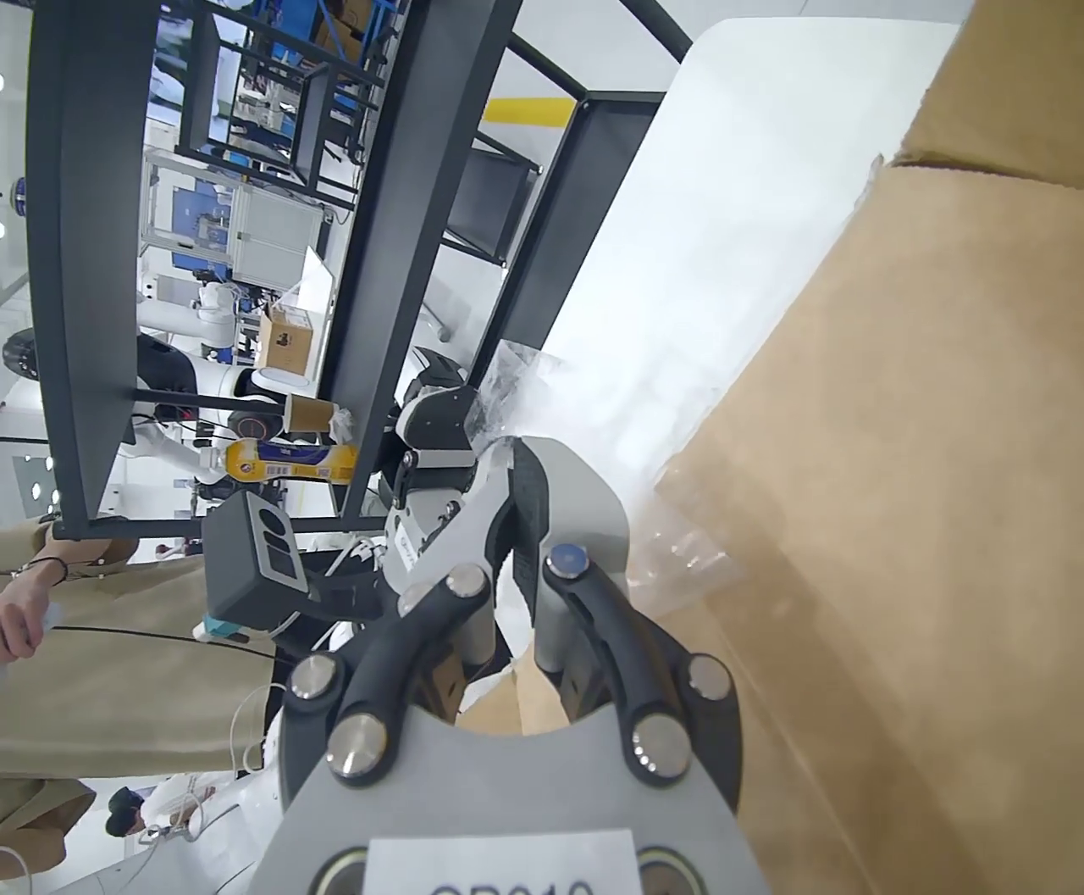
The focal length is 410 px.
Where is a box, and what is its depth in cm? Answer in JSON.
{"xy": [284, 327], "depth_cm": 141.1}
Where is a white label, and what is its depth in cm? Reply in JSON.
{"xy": [562, 862], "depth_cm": 4.3}
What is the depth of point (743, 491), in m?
0.118
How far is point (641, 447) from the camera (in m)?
0.361
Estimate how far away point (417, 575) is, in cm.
8.6
